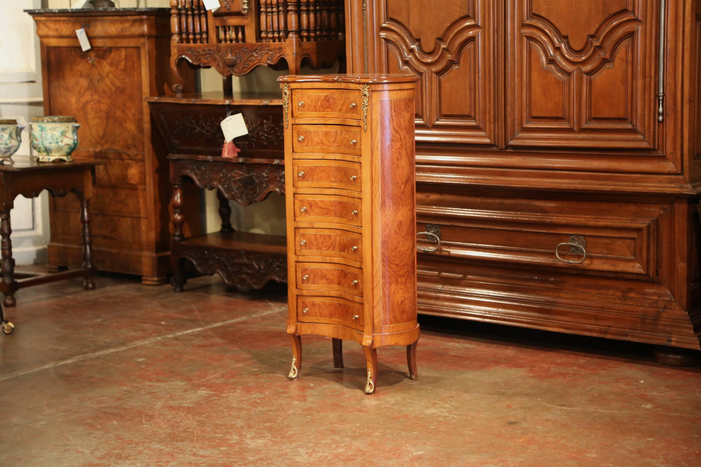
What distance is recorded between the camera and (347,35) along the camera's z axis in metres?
4.13

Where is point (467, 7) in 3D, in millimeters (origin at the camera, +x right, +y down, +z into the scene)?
(527, -1016, 3781)

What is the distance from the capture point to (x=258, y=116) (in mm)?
4504

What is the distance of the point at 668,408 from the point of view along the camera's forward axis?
9.86 ft

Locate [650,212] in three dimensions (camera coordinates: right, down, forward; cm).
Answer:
(124, -9, 348)

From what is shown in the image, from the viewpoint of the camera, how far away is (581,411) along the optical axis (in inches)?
118

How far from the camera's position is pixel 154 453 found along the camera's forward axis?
2748 millimetres

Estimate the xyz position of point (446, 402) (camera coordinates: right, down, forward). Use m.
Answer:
(0.35, 0.63, 3.12)

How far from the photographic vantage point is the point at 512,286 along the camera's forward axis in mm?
3848

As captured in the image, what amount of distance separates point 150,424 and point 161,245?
2387 millimetres

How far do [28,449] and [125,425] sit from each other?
332 millimetres

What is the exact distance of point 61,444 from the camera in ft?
9.34

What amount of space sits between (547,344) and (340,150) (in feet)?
4.63

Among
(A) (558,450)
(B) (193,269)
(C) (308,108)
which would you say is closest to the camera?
(A) (558,450)

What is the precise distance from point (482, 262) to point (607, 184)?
2.31 ft

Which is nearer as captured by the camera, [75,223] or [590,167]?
[590,167]

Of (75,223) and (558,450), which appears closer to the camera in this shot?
(558,450)

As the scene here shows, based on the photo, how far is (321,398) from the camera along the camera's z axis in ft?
10.5

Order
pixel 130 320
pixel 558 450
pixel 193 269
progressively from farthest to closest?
1. pixel 193 269
2. pixel 130 320
3. pixel 558 450

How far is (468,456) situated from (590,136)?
5.17ft

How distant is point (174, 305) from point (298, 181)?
68.8 inches

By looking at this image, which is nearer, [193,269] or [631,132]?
[631,132]

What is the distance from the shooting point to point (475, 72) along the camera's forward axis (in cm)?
382
